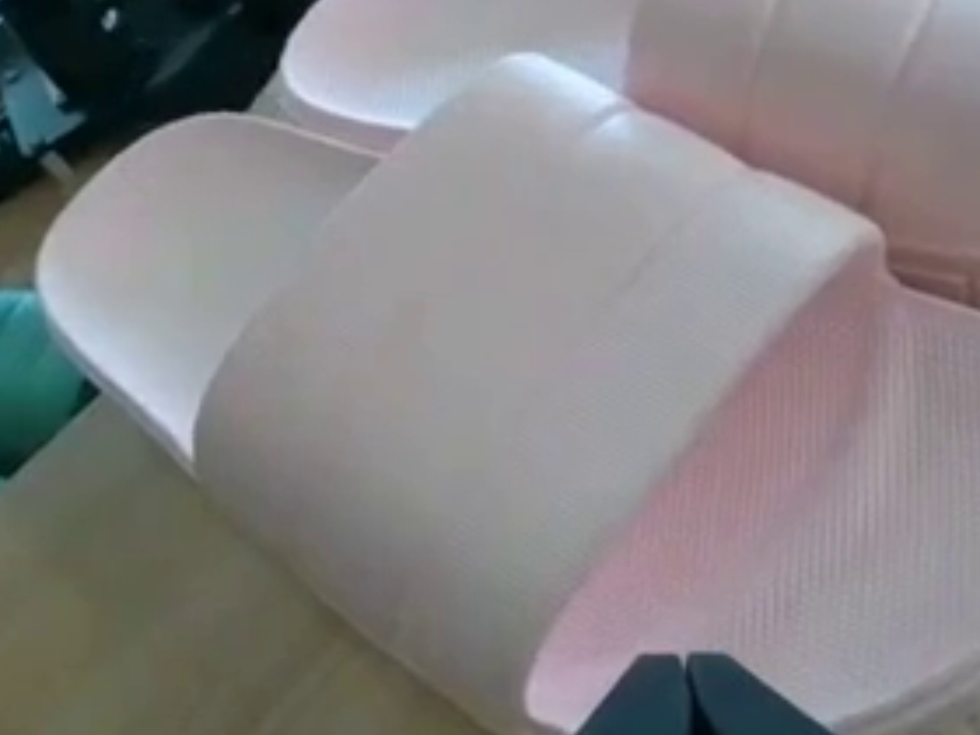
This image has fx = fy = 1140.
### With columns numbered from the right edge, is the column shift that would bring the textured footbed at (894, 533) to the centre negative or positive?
positive

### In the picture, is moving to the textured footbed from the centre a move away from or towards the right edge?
towards

